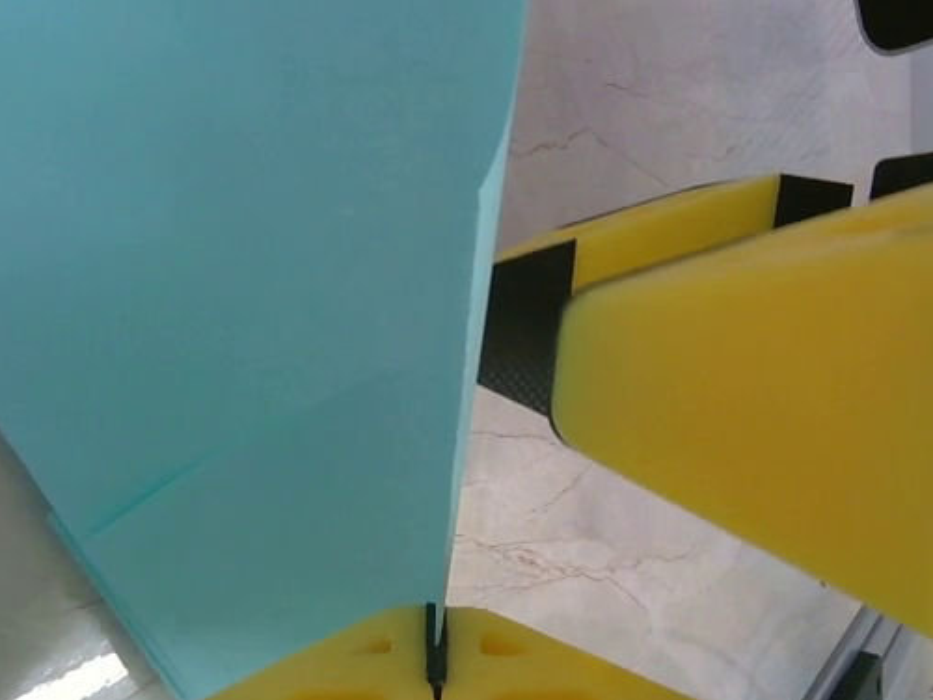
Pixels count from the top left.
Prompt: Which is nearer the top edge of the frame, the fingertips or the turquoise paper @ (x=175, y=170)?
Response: the turquoise paper @ (x=175, y=170)

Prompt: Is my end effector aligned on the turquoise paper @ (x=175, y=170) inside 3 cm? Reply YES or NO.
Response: NO

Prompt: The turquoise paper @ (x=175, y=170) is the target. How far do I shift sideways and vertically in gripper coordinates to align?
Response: left 37 mm / up 53 mm

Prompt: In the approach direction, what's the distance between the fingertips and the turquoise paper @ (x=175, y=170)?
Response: 36 mm

